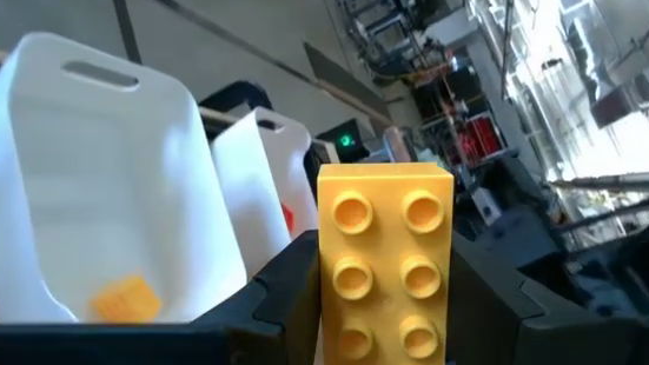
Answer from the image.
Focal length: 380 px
Looking through the camera, the yellow block @ <386, 272> is about 0.09 meters away.
Out of pixel <298, 66> and pixel <353, 70>, closest to the camera is pixel <298, 66>.
The distance between the lens and the white bin @ <90, 193> is 0.32 meters.
Of pixel <27, 6> and pixel <611, 178>, the camera is farther from pixel <611, 178>.
Looking through the camera, pixel <322, 41> is about 4.26 meters away.
Relative to the camera, pixel <309, 306> sits at a depth of 0.08 meters.
